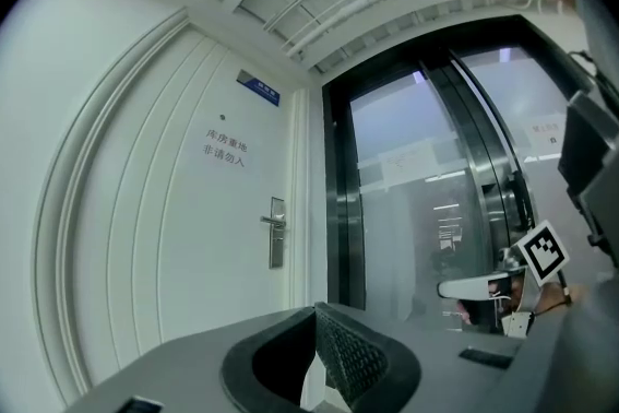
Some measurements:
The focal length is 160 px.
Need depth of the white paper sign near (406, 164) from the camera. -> 87.5 cm.
